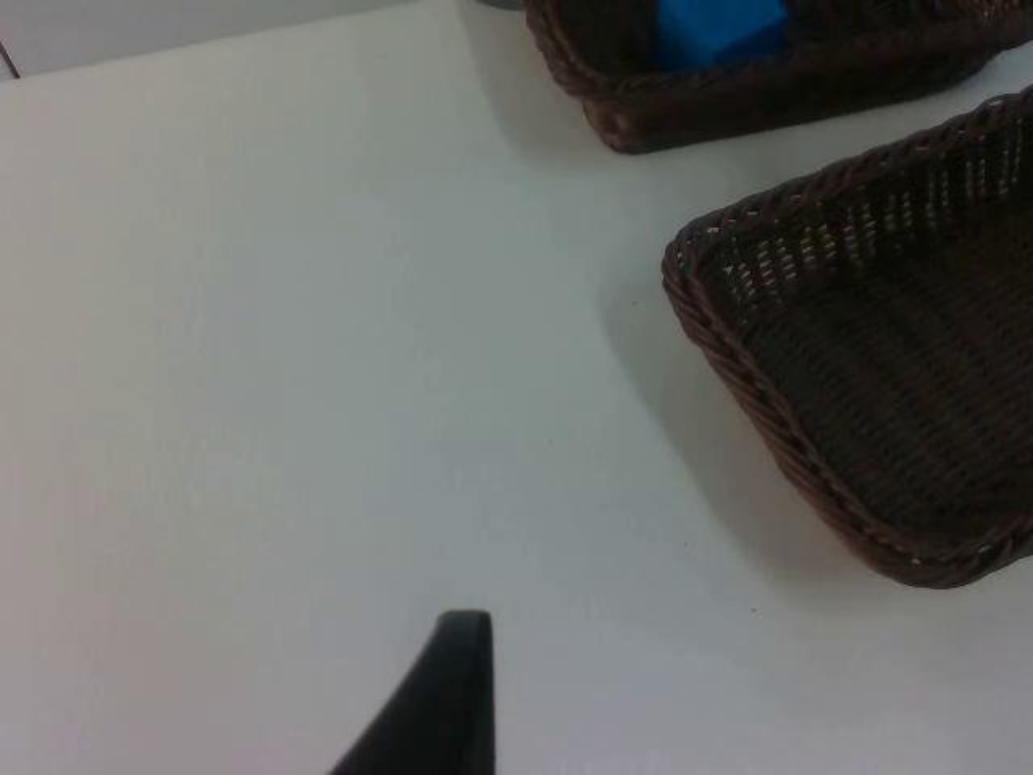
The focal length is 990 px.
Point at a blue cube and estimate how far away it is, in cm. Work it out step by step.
Pixel: (701, 33)
Edges: (657, 34), (785, 34)
Apparent size = 785 - 657 = 128 px
Actual size ≈ 6.7 cm
Depth = focal length × actual size / apparent size = 990 × 6.7 / 128 = 51.8 cm
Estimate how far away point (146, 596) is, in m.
0.430
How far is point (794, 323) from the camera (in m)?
0.483
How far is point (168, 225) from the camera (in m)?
0.541
